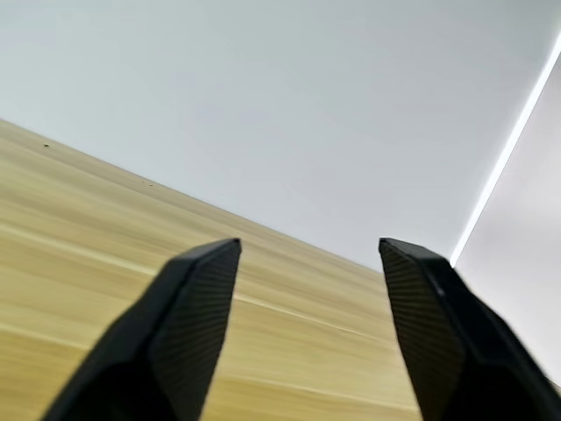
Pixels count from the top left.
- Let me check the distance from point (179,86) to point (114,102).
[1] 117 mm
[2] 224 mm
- 1
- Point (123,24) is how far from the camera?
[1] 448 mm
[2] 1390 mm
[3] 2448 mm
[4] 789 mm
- 1
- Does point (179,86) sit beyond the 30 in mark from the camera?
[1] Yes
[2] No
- 2
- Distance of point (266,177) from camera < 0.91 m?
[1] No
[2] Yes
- 2
